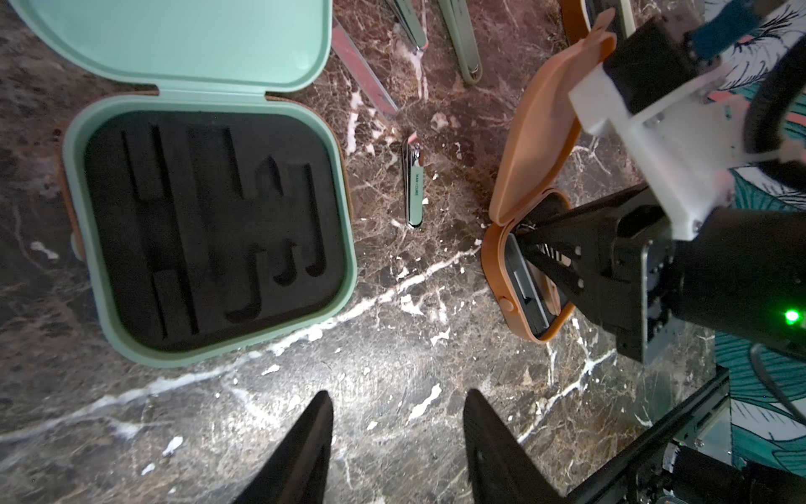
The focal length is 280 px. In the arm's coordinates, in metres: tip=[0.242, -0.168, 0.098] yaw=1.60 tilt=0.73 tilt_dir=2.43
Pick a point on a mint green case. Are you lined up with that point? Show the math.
Mint green case: pixel (216, 53)
Going straight down, the gripper lands at: (322, 341)
Error right in the image ≈ -0.055 m
Error up in the image ≈ 0.130 m
Image right, in the arm's axes = (cos(yaw), sin(yaw)) = (cos(1.60), sin(1.60)) = (-0.029, 1.000)
Image up, in the arm's axes = (-sin(yaw), cos(yaw)) = (-1.000, -0.029)
Move = error right × image right + error up × image up = -0.055 × (-0.029, 1.000) + 0.130 × (-1.000, -0.029) = (-0.128, -0.059) m
Target = tip + move = (0.242, -0.168) + (-0.128, -0.059) = (0.114, -0.227) m
Distance to move = √((-0.128)² + (-0.059)²) = 0.141 m
Lined up (within 0.02 m)? 0.141 ≥ 0.02, so no
